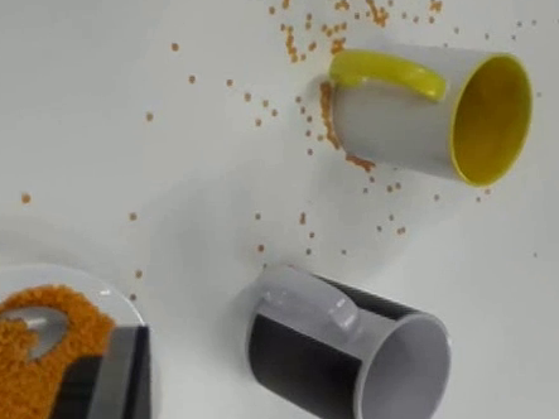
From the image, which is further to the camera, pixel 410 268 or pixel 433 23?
pixel 410 268

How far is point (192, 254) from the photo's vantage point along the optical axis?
519mm

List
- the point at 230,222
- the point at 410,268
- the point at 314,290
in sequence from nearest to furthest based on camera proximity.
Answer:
the point at 314,290 → the point at 230,222 → the point at 410,268

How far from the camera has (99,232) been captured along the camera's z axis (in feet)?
1.541

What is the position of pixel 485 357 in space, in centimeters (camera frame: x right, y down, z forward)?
(18.0, 13.2, 77.4)

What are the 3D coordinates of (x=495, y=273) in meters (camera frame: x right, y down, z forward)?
(0.183, 0.055, 0.754)

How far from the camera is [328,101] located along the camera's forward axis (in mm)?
573

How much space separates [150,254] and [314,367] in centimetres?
12.1

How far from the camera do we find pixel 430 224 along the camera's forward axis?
677mm

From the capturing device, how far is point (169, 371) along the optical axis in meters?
0.526

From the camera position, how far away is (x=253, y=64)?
522 mm

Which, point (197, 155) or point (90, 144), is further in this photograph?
point (197, 155)

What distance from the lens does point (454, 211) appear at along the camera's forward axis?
0.694 meters

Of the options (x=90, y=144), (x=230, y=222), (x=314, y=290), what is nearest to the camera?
(x=90, y=144)

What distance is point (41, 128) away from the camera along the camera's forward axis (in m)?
0.434

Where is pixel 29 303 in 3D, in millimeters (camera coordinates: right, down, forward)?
(-130, 49, 438)

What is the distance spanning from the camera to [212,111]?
0.507 meters

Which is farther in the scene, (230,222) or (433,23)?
(433,23)

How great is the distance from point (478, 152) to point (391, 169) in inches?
2.97

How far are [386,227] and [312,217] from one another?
0.081 m

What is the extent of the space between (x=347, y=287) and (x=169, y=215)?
133mm

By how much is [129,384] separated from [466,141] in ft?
1.578

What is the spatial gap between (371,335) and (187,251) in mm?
119
